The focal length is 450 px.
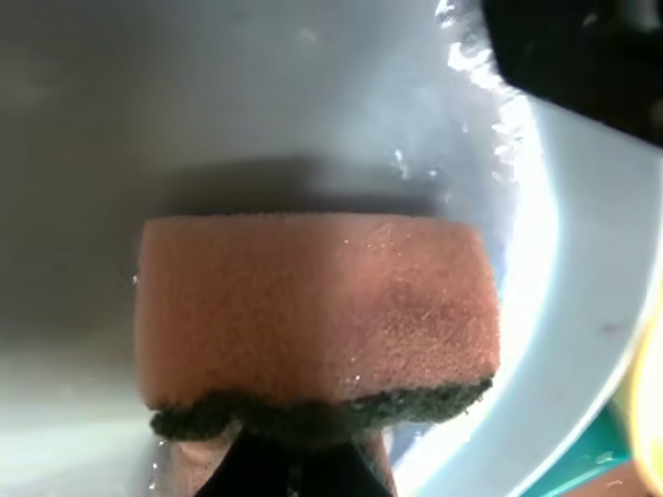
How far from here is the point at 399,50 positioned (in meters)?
0.062

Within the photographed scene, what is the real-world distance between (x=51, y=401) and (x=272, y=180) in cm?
5.5

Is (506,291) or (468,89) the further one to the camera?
(506,291)

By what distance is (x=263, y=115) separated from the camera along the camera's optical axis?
0.061 metres

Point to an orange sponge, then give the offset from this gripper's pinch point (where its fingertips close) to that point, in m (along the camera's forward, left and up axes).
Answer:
(314, 325), offset (-0.036, -0.006, 0.024)

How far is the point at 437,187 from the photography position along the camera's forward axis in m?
0.078

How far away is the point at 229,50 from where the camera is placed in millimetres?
56

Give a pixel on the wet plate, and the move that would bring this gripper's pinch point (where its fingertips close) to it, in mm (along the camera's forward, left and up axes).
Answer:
(15, 138), offset (-42, 31, 48)

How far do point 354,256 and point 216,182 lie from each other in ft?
0.074

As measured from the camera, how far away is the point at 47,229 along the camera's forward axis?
0.194 feet

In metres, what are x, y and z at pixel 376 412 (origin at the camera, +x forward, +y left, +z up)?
(0.063, -0.006, -0.023)

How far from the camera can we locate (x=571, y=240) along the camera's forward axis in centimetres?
8.7

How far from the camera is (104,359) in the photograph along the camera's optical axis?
0.074 meters

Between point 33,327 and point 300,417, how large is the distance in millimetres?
44

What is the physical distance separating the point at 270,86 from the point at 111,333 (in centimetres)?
4.7

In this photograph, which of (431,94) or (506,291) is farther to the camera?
(506,291)

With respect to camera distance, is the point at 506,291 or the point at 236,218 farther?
the point at 506,291

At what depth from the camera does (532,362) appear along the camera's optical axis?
0.105 meters

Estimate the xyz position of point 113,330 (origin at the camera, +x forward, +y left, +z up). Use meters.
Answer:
(0.071, 0.036, -0.014)
